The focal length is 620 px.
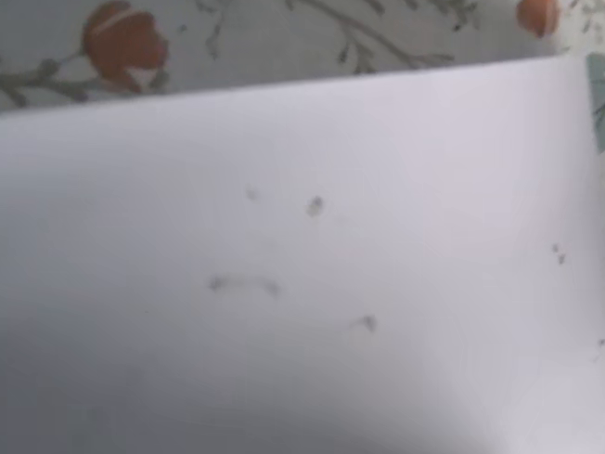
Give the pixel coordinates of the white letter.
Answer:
(188,330)

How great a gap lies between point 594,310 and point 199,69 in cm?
9.1

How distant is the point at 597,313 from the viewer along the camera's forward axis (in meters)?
0.130

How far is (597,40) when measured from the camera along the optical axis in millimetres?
131

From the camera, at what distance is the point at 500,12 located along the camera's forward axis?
0.126 meters

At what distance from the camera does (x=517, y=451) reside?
122mm

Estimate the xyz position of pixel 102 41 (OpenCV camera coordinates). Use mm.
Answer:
(-28, -25, 112)

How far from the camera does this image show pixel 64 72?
111 mm

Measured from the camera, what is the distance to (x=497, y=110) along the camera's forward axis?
123mm

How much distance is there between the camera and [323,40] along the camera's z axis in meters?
0.119

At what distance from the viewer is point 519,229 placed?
0.124 metres

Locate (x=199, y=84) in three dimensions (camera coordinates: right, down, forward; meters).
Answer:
(-0.015, -0.021, 0.115)

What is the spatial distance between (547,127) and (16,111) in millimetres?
92
